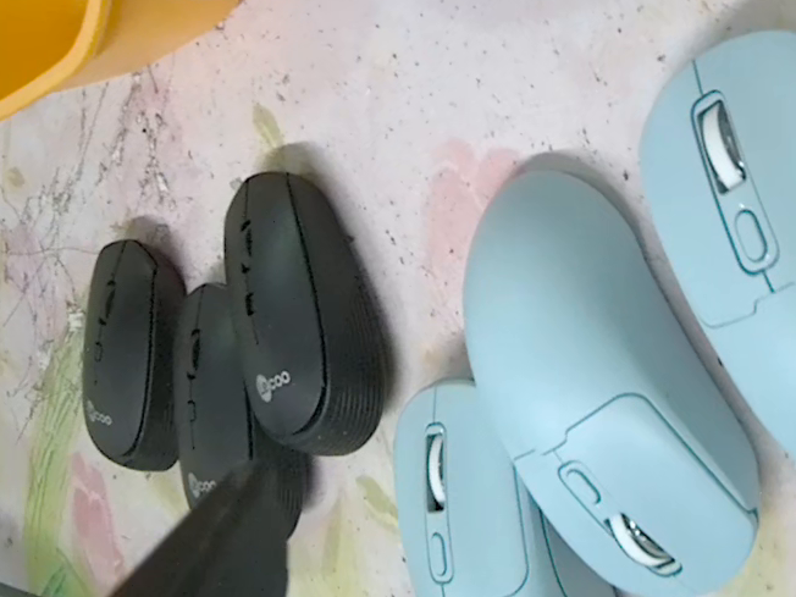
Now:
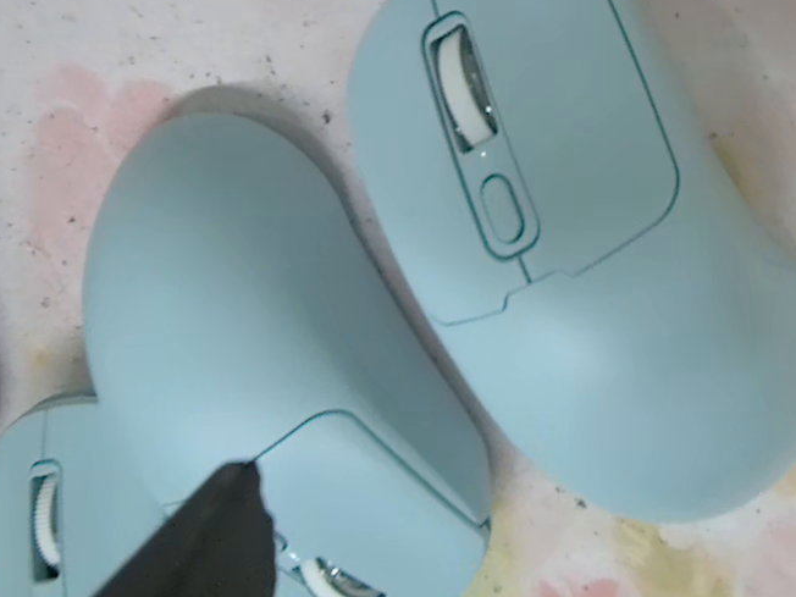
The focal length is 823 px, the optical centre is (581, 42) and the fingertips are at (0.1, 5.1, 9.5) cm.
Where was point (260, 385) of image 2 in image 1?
[579, 369]
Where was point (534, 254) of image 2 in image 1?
[775, 270]
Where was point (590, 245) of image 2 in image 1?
out of view
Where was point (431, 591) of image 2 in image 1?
[711, 563]
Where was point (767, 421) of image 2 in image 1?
out of view
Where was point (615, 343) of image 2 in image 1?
out of view
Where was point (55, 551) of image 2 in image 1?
[442, 491]
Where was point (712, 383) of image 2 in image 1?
out of view
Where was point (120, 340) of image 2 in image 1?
[485, 334]
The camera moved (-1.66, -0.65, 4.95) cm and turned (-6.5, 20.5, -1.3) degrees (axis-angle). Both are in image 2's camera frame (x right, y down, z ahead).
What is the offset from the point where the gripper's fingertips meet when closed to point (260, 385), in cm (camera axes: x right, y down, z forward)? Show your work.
In image 1: (579, 369)
Lens distortion: small
With the camera's turn undone = (579, 369) rotated by (6.5, -20.5, 1.3) degrees = (270, 279)
Parallax in y = 279 - 385 = -106 px
Pixels from centre = 279 - 42 = 237 px
Depth = (focal length * move down - pixels from centre * move ahead) / parallax = (823 * (-0.65) - 237 * 4.95) / (-106) = (-534.95 - 1173.15) / (-106) = -1708.1 / (-106) = 16.1 cm
Right of the camera ~ -6.2 cm
Down from the camera ~ 6.2 cm
From the fingertips = (right, down, depth) - fingertips = (-6.2, 6.2, 16.1) - (0.1, 5.1, 9.5) = (-6.3, 1.1, 6.6) cm
Between the fingers? no
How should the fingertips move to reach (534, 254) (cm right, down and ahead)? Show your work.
In image 1: (775, 270)
Lens distortion: small
With the camera's turn undone = (775, 270) rotated by (6.5, -20.5, 1.3) degrees = (471, 169)
Parallax in y = 169 - 254 = -85 px
Pixels from centre = 169 - 42 = 127 px
Depth = (focal length * move down - pixels from centre * move ahead) / parallax = (823 * (-0.65) - 127 * 4.95) / (-85) = (-534.95 - 628.65) / (-85) = -1163.6 / (-85) = 13.7 cm
Right of the camera ~ -0.8 cm
Down from the camera ~ 3.3 cm
From the fingertips = (right, down, depth) - fingertips = (-0.8, 3.3, 13.7) - (0.1, 5.1, 9.5) = (-0.9, -1.8, 4.2) cm
Between the fingers? no
